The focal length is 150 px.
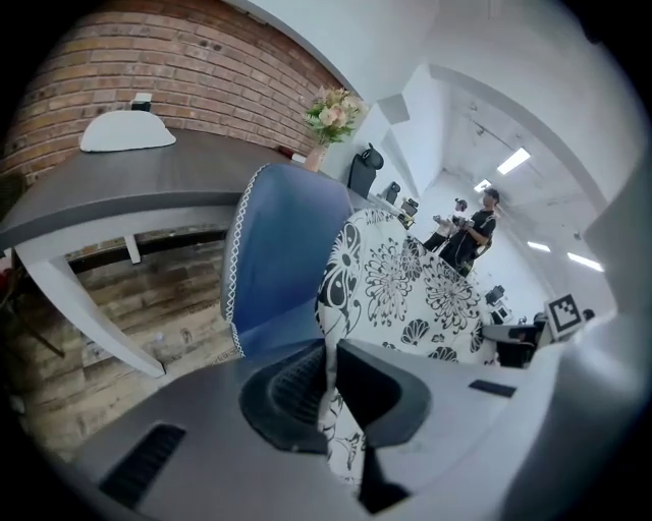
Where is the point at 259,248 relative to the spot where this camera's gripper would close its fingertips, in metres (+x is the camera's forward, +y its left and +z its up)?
(0.117, 0.113, 0.072)

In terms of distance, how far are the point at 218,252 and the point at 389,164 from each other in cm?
233.9

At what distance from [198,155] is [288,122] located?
83.6 cm

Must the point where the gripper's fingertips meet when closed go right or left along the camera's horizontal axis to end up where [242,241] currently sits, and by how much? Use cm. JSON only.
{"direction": "left", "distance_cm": 12.1}

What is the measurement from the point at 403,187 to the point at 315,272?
3371 mm

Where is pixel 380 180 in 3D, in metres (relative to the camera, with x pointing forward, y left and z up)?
(2.126, -0.816, 1.230)

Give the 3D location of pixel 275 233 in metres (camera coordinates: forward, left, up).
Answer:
(0.247, 0.086, 0.046)

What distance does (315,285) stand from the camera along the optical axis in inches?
19.05

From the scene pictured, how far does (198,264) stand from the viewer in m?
0.822

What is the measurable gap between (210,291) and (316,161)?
0.869 meters

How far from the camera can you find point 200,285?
0.743 meters

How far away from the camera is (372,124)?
1004mm

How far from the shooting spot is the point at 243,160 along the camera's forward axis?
0.383 meters

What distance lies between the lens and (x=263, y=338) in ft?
1.215

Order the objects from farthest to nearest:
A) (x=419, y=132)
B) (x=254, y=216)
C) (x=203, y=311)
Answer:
(x=419, y=132) > (x=203, y=311) > (x=254, y=216)

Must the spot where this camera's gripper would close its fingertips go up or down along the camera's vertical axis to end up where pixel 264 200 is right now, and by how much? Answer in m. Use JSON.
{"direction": "up", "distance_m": 0.143}

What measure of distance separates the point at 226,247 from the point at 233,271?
32 millimetres

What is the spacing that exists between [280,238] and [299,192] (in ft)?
0.298

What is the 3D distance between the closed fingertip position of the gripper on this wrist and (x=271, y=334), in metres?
0.358

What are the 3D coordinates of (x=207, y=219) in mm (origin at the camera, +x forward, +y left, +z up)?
(203, 189, 66)

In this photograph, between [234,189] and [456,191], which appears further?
[456,191]

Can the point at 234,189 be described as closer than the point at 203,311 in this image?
Yes

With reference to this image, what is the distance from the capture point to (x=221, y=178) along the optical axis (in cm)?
22.7

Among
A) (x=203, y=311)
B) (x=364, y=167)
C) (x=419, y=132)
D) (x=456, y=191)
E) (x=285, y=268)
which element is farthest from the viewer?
(x=456, y=191)

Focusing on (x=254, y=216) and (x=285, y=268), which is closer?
(x=254, y=216)

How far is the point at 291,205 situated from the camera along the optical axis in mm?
257

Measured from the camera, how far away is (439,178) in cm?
377.5
